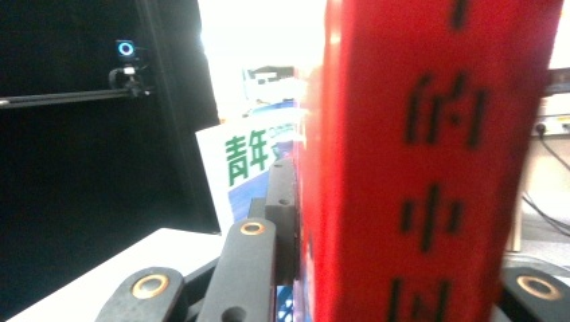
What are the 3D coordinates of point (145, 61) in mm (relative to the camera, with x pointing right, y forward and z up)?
(-708, 1486, 515)

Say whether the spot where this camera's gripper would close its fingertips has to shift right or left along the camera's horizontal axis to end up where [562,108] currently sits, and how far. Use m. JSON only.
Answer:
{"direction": "right", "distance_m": 1.121}

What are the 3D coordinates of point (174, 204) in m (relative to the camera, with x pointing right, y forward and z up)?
(-0.633, 1.675, -0.247)

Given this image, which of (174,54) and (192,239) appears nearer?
(192,239)

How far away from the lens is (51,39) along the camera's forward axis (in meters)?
1.182

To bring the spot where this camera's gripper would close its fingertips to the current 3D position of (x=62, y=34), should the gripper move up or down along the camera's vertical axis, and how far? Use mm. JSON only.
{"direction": "up", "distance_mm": 542}

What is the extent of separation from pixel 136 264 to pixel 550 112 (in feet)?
5.214

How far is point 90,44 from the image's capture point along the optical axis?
1309 mm

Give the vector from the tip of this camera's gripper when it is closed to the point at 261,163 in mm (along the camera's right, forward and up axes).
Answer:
(-39, 276, 5)

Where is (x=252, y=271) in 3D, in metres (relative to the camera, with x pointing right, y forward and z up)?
(-0.007, 0.064, -0.024)

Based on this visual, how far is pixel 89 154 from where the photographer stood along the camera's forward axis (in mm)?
1296

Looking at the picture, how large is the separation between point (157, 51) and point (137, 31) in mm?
168

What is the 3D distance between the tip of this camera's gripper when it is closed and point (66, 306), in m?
0.583

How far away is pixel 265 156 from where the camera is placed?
1.301 feet

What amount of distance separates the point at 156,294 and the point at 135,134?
1.613 m

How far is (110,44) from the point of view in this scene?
1383mm

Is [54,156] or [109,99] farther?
[109,99]

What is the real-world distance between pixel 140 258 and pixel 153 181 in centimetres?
105.0

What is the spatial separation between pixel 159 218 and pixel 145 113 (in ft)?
1.870

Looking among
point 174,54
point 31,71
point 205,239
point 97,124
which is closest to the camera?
point 205,239

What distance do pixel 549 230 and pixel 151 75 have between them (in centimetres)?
221.7

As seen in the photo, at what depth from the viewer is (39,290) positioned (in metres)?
1.131

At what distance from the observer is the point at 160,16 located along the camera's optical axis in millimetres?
1460

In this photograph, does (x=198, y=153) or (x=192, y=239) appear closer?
(x=192, y=239)

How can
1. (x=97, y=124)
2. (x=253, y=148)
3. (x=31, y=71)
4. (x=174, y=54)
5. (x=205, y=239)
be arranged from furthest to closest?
(x=174, y=54)
(x=97, y=124)
(x=31, y=71)
(x=205, y=239)
(x=253, y=148)

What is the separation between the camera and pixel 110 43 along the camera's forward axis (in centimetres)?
138.3

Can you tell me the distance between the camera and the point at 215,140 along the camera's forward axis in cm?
32.2
